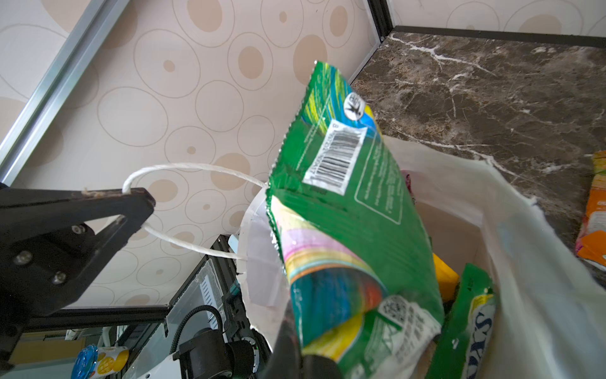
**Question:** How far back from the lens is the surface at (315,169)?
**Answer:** Around 9.5 centimetres.

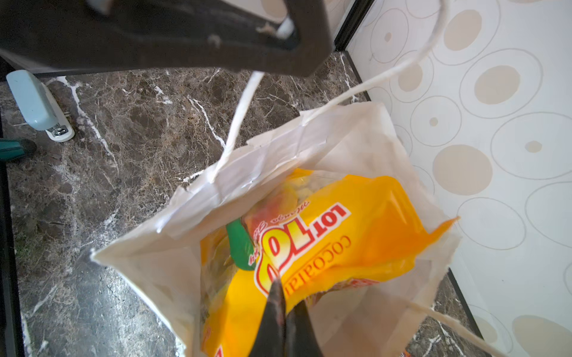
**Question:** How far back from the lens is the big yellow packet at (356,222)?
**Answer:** Around 9.2 centimetres.

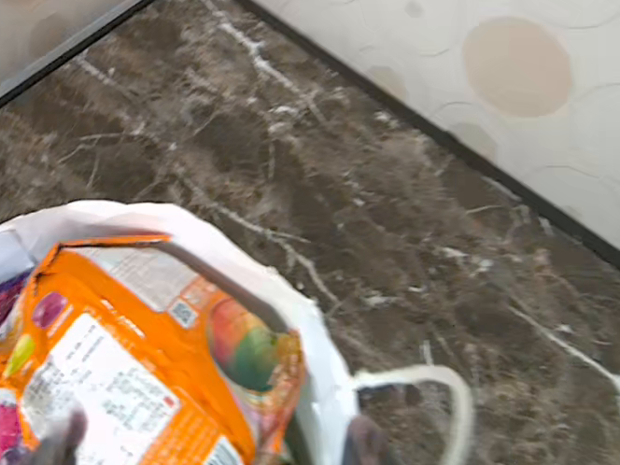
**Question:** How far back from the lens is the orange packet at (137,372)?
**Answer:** Around 28.5 centimetres.

